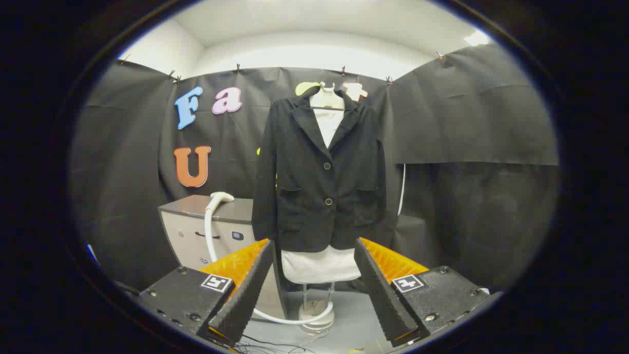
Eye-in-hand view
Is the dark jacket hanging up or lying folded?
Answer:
The dark jacket is hanging up.
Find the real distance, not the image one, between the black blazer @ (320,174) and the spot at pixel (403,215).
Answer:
85.6 cm
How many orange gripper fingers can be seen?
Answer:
Two
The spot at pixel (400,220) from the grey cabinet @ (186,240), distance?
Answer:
129.8 cm
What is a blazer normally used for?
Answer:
It is worn over other clothes as a smart jacket.
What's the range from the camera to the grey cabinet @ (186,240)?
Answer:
48.2 cm
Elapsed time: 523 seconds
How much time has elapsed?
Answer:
523 seconds have elapsed.
